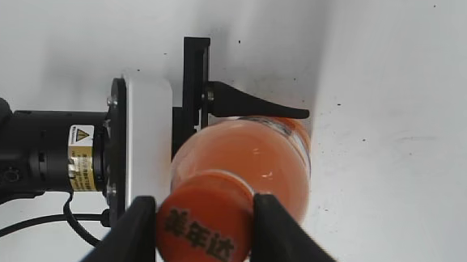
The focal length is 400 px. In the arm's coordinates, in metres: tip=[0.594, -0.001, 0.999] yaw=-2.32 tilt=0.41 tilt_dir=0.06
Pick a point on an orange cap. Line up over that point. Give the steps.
Orange cap: pixel (205, 218)
Spot straight below the gripper: (206, 224)
Offset right in the image ≈ 0.002 m
Offset up in the image ≈ 0.006 m
Image right, in the arm's axes = (cos(yaw), sin(yaw)) = (cos(-2.32), sin(-2.32)) = (-0.681, -0.732)
Image up, in the arm's axes = (-sin(yaw), cos(yaw)) = (0.732, -0.681)
Move = offset right × image right + offset up × image up = 0.002 × (-0.681, -0.732) + 0.006 × (0.732, -0.681) = (0.003, -0.006) m
Goal = tip + move = (0.594, -0.001) + (0.003, -0.006) = (0.597, -0.007) m
Length of the move = √(0.003² + (-0.006)²) = 0.007 m
Already lined up (within 0.02 m)? 0.007 < 0.02, so yes
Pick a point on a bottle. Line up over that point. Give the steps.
Bottle: pixel (239, 158)
Spot straight below the gripper: (206, 224)
Offset right in the image ≈ 0.003 m
Offset up in the image ≈ 0.015 m
Image right, in the arm's axes = (cos(yaw), sin(yaw)) = (cos(-2.32), sin(-2.32)) = (-0.681, -0.732)
Image up, in the arm's axes = (-sin(yaw), cos(yaw)) = (0.732, -0.681)
Move = offset right × image right + offset up × image up = 0.003 × (-0.681, -0.732) + 0.015 × (0.732, -0.681) = (0.009, -0.012) m
Goal = tip + move = (0.594, -0.001) + (0.009, -0.012) = (0.603, -0.013) m
Length of the move = √(0.009² + (-0.012)²) = 0.015 m
Already lined up (within 0.02 m)? 0.015 < 0.02, so yes
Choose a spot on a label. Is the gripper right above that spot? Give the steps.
Label: pixel (81, 174)
Spot straight below the gripper: (206, 224)
Offset right in the image ≈ -0.114 m
Offset up in the image ≈ -0.015 m (measured parallel to the ground, though from here the point appears above the landing spot)
Image right, in the arm's axes = (cos(yaw), sin(yaw)) = (cos(-2.32), sin(-2.32)) = (-0.681, -0.732)
Image up, in the arm's axes = (-sin(yaw), cos(yaw)) = (0.732, -0.681)
Move = offset right × image right + offset up × image up = -0.114 × (-0.681, -0.732) + (-0.015) × (0.732, -0.681) = (0.067, 0.094) m
Goal = tip + move = (0.594, -0.001) + (0.067, 0.094) = (0.661, 0.093) m
Length of the move = √(0.067² + 0.094²) = 0.115 m
Lined up (within 0.02 m)? 0.115 ≥ 0.02, so no
